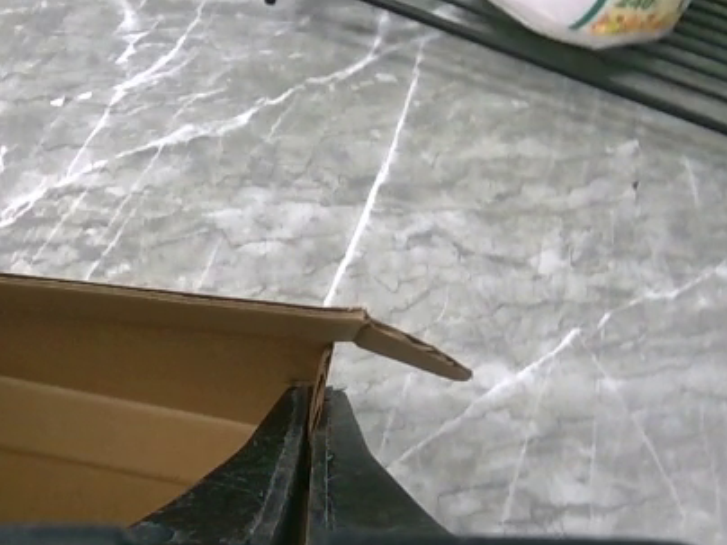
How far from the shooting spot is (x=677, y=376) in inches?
9.57

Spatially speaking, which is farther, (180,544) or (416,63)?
(416,63)

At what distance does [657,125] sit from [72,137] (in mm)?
242

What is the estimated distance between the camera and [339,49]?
1.018 ft

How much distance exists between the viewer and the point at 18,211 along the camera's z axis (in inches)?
9.34

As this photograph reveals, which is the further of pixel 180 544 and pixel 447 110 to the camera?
pixel 447 110

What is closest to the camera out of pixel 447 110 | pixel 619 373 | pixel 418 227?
pixel 619 373

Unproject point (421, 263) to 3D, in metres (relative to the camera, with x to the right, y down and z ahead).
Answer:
(0.020, -0.003, 0.253)

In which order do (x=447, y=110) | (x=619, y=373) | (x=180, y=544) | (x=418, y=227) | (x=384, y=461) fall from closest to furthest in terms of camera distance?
1. (x=180, y=544)
2. (x=384, y=461)
3. (x=619, y=373)
4. (x=418, y=227)
5. (x=447, y=110)

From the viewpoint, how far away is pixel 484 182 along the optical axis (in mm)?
280

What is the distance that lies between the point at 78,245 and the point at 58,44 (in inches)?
4.03

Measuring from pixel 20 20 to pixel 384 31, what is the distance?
0.153 m

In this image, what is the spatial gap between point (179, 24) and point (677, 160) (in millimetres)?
218

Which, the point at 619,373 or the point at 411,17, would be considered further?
the point at 411,17

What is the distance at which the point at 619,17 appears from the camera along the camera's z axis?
28.8cm

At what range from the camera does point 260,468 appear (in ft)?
0.322

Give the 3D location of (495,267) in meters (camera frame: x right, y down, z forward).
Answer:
(0.047, -0.002, 0.257)

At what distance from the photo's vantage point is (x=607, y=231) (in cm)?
27.6

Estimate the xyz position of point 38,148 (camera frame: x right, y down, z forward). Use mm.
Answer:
(-117, -45, 254)

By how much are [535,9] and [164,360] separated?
0.217 meters

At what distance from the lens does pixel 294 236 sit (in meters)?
0.250

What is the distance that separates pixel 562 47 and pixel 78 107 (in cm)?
20.9

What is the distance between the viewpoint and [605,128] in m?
0.309
